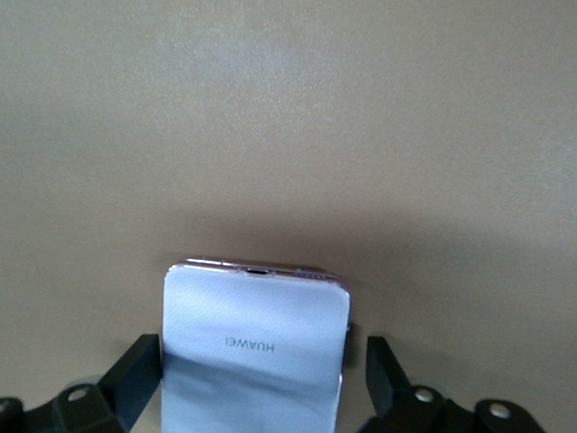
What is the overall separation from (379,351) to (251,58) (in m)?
0.124

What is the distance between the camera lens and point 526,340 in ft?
0.490

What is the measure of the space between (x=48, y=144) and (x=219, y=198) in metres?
0.076

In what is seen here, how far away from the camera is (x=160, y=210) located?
0.148 metres

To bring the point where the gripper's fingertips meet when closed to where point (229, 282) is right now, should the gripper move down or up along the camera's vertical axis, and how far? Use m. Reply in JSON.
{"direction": "up", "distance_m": 0.035}

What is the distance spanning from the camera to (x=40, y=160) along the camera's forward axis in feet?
0.483

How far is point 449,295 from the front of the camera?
0.486 ft

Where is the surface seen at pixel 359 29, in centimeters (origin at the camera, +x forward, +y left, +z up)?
(13.4, -2.6, 7.3)

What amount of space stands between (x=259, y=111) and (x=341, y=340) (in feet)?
0.314

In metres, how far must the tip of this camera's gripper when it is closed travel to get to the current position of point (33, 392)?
0.114

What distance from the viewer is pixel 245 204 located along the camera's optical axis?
0.479ft

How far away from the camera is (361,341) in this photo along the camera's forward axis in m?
0.153

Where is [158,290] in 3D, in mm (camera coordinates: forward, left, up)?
(154, 59, -32)

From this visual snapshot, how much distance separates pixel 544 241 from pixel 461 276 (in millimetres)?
36

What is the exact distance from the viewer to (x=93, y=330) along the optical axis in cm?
15.8

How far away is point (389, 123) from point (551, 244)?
8.4 centimetres

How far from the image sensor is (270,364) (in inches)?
5.35

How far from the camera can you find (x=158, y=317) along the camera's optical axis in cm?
15.6

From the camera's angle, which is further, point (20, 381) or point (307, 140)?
point (20, 381)

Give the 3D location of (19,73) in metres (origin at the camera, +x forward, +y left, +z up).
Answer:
(0.142, 0.112, 0.059)

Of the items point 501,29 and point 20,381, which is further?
point 20,381

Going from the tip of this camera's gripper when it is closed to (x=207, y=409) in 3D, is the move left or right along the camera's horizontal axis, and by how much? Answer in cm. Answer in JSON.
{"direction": "left", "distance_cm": 2.3}

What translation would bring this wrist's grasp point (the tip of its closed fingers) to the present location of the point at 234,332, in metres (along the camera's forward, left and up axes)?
(-0.029, 0.011, 0.015)
